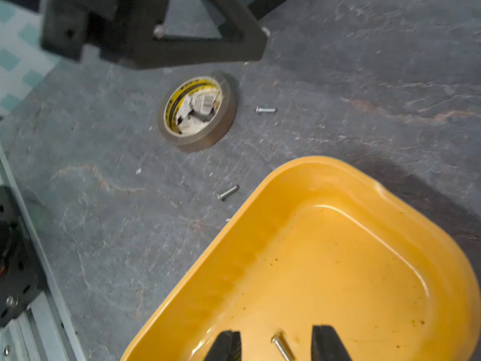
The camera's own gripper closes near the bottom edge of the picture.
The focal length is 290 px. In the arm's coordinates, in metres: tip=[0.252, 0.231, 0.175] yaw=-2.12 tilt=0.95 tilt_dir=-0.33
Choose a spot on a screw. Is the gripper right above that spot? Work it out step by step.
Screw: pixel (278, 340)
Going straight down, the gripper lands at: (339, 347)
Gap right in the picture ≈ -0.048 m
Gap up in the picture ≈ 0.004 m
Picture right, in the arm's axes = (cos(yaw), sin(yaw)) = (cos(-2.12), sin(-2.12)) = (-0.522, -0.853)
Picture up, in the arm's axes = (-sin(yaw), cos(yaw)) = (0.853, -0.522)
Move = gap right × picture right + gap up × picture up = -0.048 × (-0.522, -0.853) + 0.004 × (0.853, -0.522) = (0.028, 0.039) m
Target = tip + move = (0.252, 0.231) + (0.028, 0.039) = (0.280, 0.270) m
Length of the move = √(0.028² + 0.039²) = 0.048 m
Lined up (within 0.02 m)? 0.048 ≥ 0.02, so no
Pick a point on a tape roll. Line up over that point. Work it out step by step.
Tape roll: pixel (196, 116)
Going straight down, the gripper lands at: (339, 347)
Gap right in the picture ≈ -0.156 m
Gap up in the picture ≈ 0.241 m
Picture right, in the arm's axes = (cos(yaw), sin(yaw)) = (cos(-2.12), sin(-2.12)) = (-0.522, -0.853)
Picture up, in the arm's axes = (-sin(yaw), cos(yaw)) = (0.853, -0.522)
Move = gap right × picture right + gap up × picture up = -0.156 × (-0.522, -0.853) + 0.241 × (0.853, -0.522) = (0.287, 0.007) m
Target = tip + move = (0.252, 0.231) + (0.287, 0.007) = (0.539, 0.238) m
Length of the move = √(0.287² + 0.007²) = 0.287 m
Lined up before moving (within 0.02 m)? 0.287 ≥ 0.02, so no
